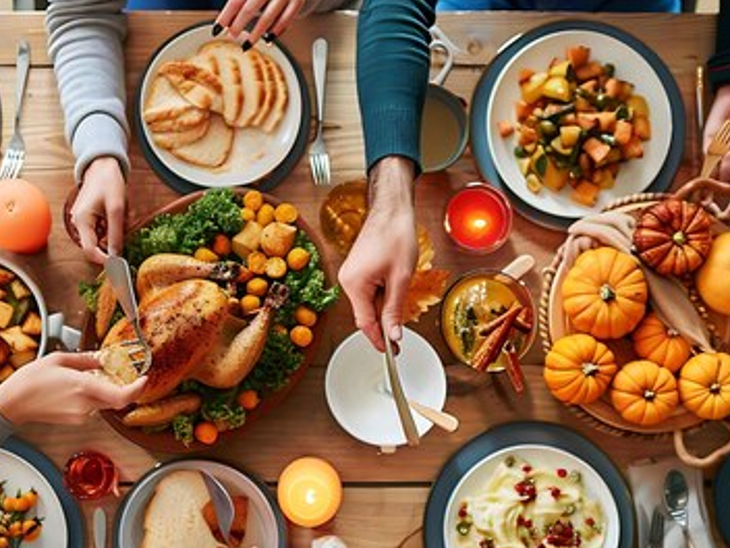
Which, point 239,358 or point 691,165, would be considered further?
point 691,165

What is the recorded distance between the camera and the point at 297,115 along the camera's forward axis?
1706mm

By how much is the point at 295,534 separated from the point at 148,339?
0.47 meters

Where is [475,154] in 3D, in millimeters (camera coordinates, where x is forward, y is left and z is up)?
(1727, -205, 224)

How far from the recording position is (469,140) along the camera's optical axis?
173 cm

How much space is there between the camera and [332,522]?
1.64 metres

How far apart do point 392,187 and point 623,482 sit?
27.5 inches

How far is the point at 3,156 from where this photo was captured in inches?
65.8

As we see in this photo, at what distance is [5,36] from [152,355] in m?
0.74

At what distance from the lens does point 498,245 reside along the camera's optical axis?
66.7 inches

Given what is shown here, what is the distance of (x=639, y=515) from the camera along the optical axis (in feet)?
5.48

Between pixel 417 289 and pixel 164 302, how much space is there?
46cm

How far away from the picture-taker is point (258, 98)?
169 centimetres

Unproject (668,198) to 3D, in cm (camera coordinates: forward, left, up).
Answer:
(163, -52, 13)

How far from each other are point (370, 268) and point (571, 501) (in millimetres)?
607

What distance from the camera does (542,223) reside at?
172 cm

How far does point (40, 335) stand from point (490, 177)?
0.88 metres

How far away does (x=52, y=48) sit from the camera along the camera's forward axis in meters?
1.65

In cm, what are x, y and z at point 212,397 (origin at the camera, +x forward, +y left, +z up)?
(155, 27, -22)
